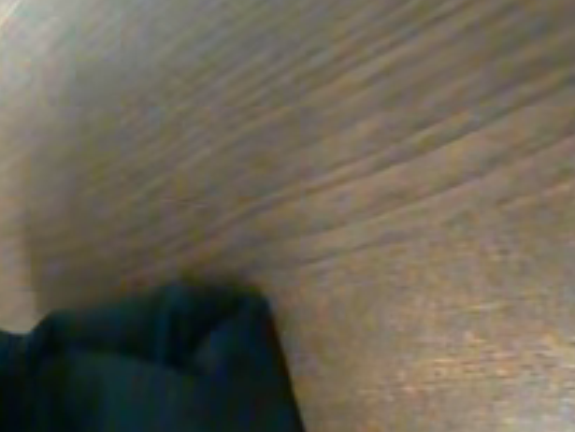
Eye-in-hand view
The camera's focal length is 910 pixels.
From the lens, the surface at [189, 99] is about twenty-three centimetres away.
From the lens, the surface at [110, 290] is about twenty-nine centimetres away.
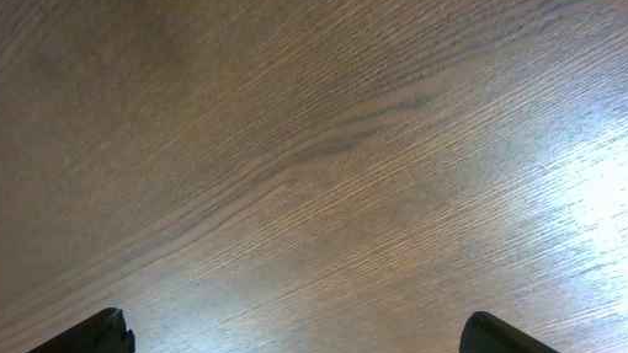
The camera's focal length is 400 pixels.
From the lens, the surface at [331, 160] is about twenty-six centimetres away.
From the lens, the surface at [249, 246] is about twenty-nine centimetres away.
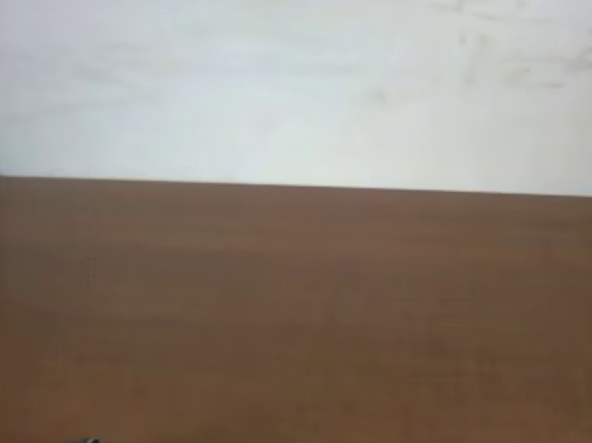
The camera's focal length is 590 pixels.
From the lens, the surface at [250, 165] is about sixty-five centimetres away.
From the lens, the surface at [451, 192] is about sixty centimetres away.
